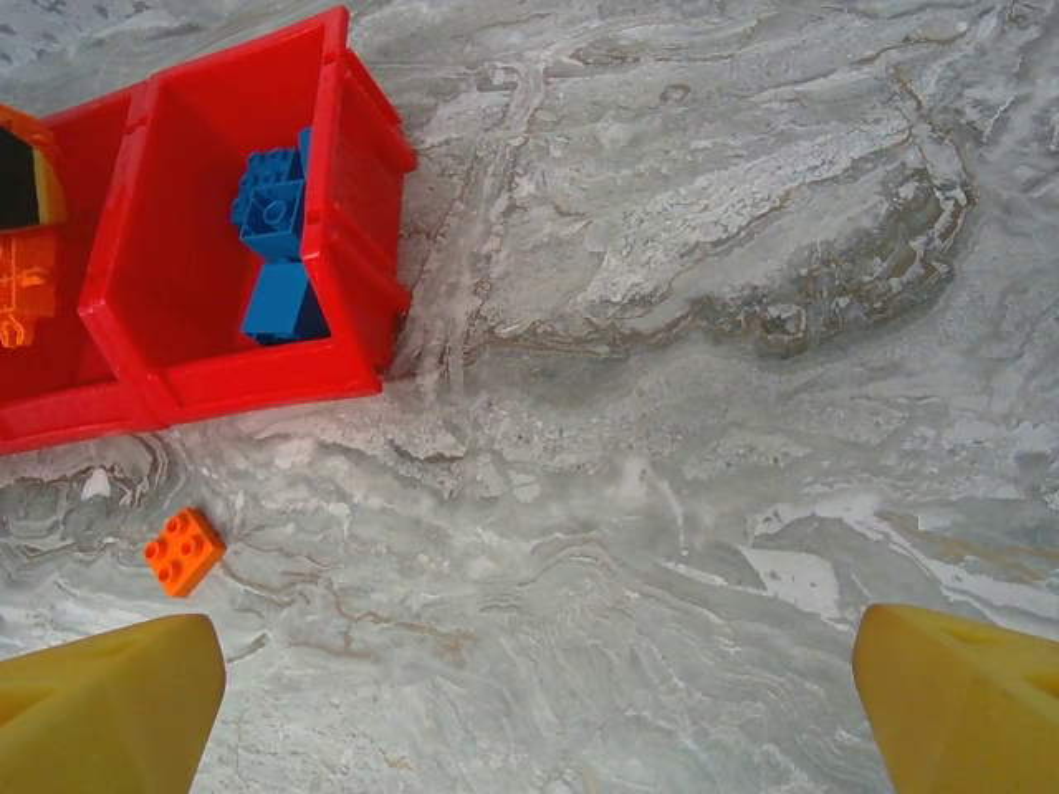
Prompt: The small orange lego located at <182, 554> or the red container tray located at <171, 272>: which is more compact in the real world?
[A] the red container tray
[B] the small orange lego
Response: B

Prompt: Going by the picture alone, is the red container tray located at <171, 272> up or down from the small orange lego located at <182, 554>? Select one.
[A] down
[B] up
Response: B

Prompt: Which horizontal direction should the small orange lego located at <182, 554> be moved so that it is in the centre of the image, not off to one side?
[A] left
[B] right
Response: B

